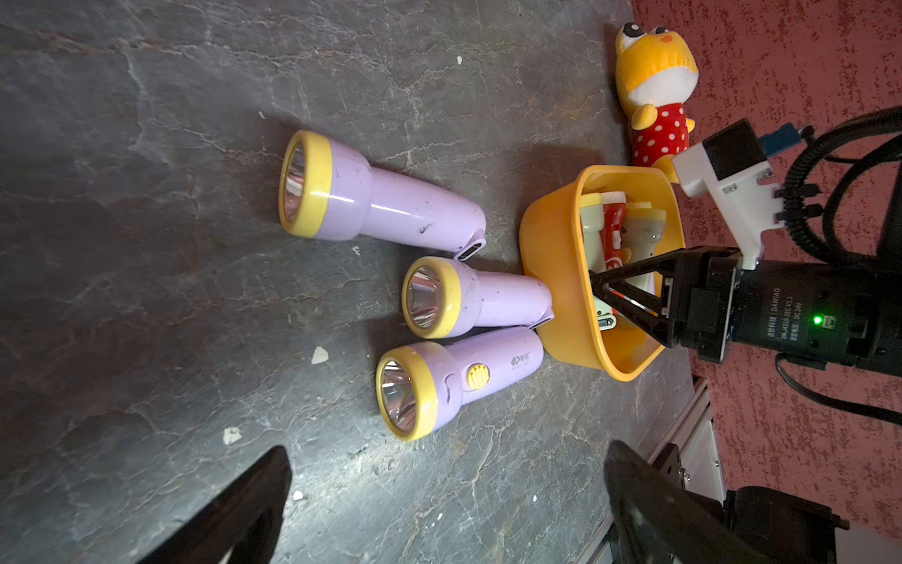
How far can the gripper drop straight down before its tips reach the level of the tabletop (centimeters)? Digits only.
9.9
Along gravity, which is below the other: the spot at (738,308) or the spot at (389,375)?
spot at (389,375)
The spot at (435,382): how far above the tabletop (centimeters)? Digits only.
4.5
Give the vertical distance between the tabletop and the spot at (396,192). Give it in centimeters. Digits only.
3.8
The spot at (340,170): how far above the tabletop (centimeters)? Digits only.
4.5
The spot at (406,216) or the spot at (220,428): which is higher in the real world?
spot at (406,216)
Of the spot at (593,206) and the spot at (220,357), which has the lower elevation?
spot at (220,357)
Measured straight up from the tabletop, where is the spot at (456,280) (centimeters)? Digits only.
4.4
